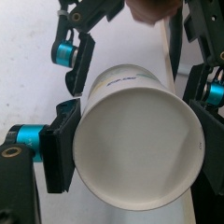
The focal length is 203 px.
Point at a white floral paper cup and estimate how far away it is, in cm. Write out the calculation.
Position in the image: (138, 144)
Edges: (80, 120), (202, 162)
Apparent size = sqrt((202 - 80)^2 + (162 - 120)^2) = 129 px
Real size ≈ 5.4 cm
Depth = focal length * real size / apparent size = 203 * 5.4 / 129 = 8.5 cm
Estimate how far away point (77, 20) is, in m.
0.125
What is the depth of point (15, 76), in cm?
26.5
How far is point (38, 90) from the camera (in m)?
0.257
